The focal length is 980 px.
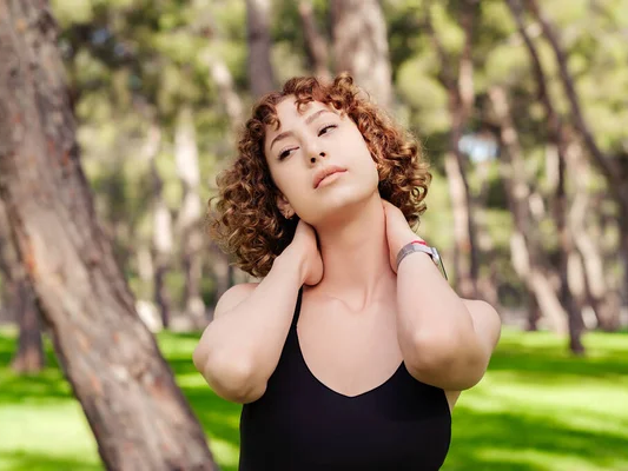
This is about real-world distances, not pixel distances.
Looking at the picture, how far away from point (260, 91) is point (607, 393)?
6.21 metres

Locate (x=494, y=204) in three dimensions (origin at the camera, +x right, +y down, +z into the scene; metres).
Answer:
(7.88, -1.36, 42.81)

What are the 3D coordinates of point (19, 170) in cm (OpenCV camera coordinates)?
(-133, -30, 445)

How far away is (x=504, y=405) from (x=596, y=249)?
37.9 meters

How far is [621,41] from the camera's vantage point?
1137 inches

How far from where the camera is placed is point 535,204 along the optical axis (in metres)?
38.2

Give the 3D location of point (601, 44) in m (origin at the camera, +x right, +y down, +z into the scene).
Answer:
(8.40, -5.59, 28.57)

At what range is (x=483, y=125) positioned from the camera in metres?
32.1

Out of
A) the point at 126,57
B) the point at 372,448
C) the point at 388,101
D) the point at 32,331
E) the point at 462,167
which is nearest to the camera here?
the point at 372,448

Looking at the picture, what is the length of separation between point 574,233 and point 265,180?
31.4 m

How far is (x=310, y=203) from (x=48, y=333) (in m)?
2.50

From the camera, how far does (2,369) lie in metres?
19.2

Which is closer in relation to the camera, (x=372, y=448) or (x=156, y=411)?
(x=372, y=448)

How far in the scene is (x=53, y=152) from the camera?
4.50 meters

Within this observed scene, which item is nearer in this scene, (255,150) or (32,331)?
(255,150)

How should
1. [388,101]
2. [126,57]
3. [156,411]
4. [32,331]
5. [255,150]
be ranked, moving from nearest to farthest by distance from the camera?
[255,150], [156,411], [388,101], [32,331], [126,57]

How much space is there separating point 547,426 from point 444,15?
1631cm

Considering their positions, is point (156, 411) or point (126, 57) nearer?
point (156, 411)

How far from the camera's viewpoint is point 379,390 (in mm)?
2158

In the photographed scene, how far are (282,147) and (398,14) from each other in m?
22.6

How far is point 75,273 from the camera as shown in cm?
442

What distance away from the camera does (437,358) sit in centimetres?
205

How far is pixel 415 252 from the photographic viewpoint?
226cm
